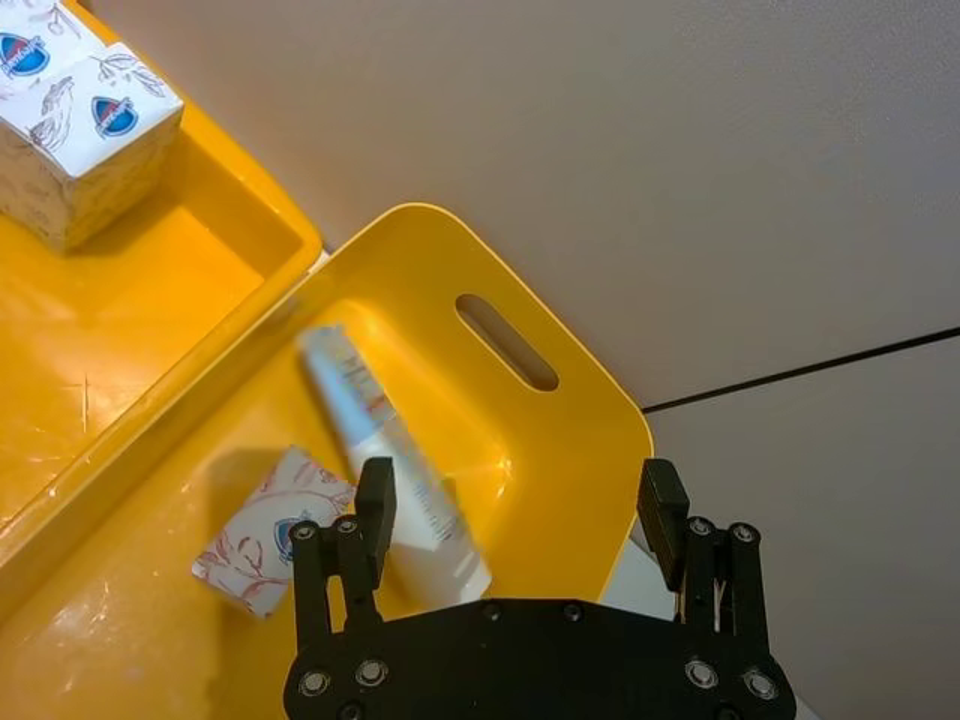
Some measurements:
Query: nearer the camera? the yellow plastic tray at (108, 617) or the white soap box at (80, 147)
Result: The white soap box.
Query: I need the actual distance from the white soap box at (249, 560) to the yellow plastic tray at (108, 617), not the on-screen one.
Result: Approx. 11 centimeters.
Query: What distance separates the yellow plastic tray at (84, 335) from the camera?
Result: Approx. 30 centimeters.
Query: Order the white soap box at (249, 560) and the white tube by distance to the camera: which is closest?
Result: The white soap box.
